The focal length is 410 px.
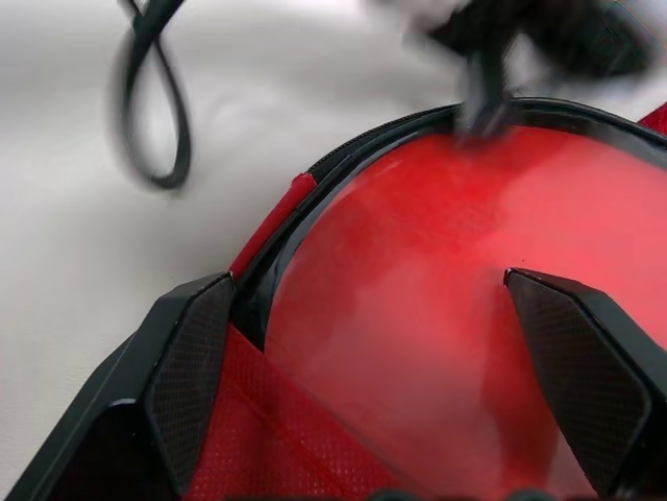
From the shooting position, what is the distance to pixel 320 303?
0.336 ft

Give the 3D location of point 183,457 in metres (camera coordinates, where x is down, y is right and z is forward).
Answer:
(0.034, -0.024, 0.067)

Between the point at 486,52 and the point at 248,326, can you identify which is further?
the point at 486,52

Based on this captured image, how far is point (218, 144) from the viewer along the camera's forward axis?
175mm

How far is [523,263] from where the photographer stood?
0.114 metres

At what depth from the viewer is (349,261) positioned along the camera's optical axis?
0.359ft

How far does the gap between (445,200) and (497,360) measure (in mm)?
49

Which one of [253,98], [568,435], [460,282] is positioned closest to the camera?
[568,435]

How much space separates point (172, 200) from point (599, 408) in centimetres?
14.4

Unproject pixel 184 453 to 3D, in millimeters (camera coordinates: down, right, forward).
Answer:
(33, -23, 67)

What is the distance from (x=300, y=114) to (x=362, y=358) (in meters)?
0.133

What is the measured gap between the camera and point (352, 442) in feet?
0.251

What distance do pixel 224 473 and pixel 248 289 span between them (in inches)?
1.55

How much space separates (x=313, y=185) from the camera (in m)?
0.116

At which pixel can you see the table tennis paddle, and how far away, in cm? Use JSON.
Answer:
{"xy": [439, 314], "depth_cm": 10.4}

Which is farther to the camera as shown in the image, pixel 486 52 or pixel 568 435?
pixel 486 52

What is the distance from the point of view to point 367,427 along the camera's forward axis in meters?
0.087

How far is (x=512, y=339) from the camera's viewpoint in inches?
3.97
